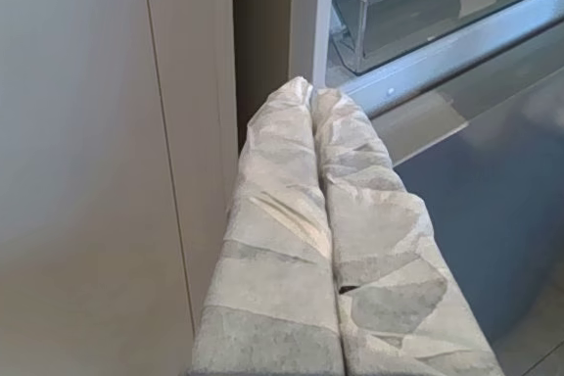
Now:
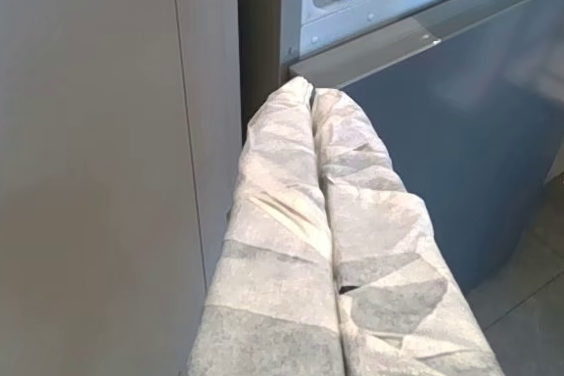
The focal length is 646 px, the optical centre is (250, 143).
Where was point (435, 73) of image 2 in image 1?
[463, 152]
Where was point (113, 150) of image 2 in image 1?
[89, 260]
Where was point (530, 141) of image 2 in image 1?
[557, 201]
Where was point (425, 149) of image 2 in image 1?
[448, 228]
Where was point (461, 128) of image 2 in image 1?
[488, 201]
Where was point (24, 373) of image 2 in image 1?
out of view
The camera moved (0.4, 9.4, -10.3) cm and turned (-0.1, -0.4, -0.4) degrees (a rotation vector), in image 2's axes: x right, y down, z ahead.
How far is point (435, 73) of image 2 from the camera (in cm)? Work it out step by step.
Match in image 1: (463, 152)
Lens distortion: small
Corrected for the turn = (463, 152) rotated by (0.1, 0.4, 0.4) degrees = (468, 152)
Disparity in y = 152 - 73 = 79 px
Pixels from centre = 152 - 143 = 9 px
Depth = (focal length * move down - pixels from centre * move ahead) / disparity = (646 * 9.4 - 9 * (-10.3)) / 79 = (6072.4 - (-92.7)) / 79 = 6165.1 / 79 = 78.0 cm
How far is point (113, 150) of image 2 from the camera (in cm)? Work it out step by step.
Match in image 1: (89, 260)
Lens distortion: small
Corrected for the turn = (89, 260) rotated by (0.1, 0.4, 0.4) degrees = (93, 258)
Disparity in y = 258 - 150 = 108 px
Pixels from centre = 258 - 143 = 115 px
Depth = (focal length * move down - pixels from centre * move ahead) / disparity = (646 * 9.4 - 115 * (-10.3)) / 108 = (6072.4 - (-1184.5)) / 108 = 7256.9 / 108 = 67.2 cm
